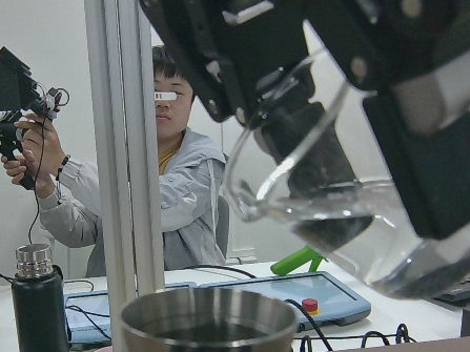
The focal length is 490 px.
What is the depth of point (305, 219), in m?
0.18
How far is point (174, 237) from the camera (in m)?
1.29
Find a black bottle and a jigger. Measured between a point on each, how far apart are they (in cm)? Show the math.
Black bottle: pixel (38, 284), depth ≈ 67.6 cm
Jigger: pixel (206, 347), depth ≈ 13.3 cm
Difference across the image ≈ 19.4 cm
Depth difference = 67.6 − 13.3 = 54.3 cm
Straight-line distance = √(difference across the image² + depth difference²) = √(19.4² + 54.3²) = 57.7 cm
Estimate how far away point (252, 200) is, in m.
0.19
